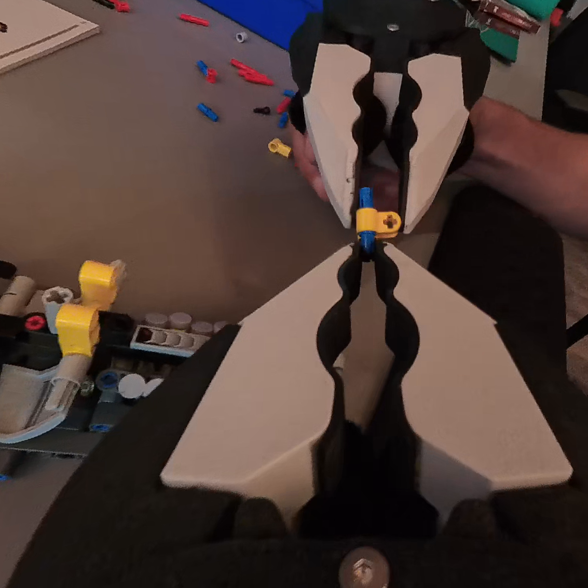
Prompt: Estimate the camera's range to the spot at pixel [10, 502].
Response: 15.8 cm.

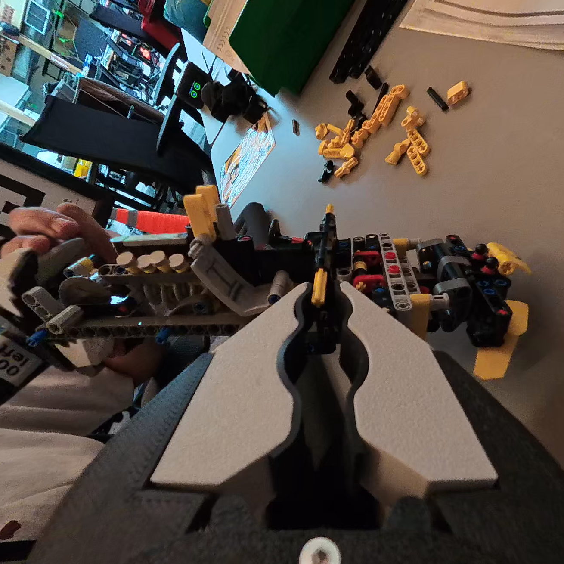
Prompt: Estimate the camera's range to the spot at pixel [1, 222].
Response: 59.4 cm.

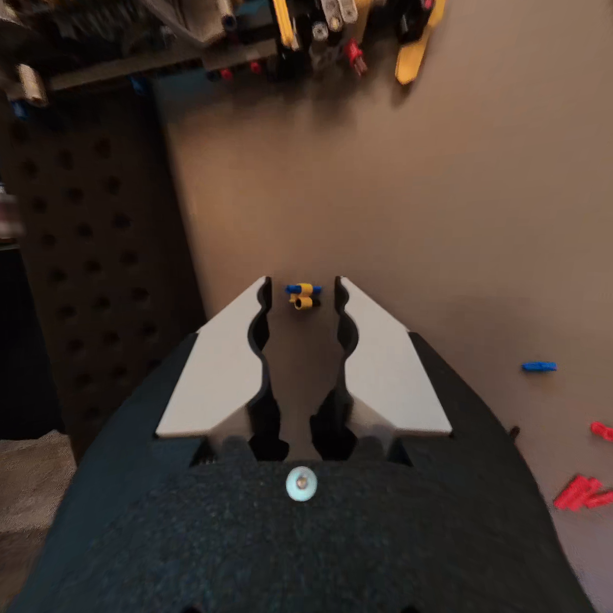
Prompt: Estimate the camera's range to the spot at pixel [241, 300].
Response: 11.2 cm.

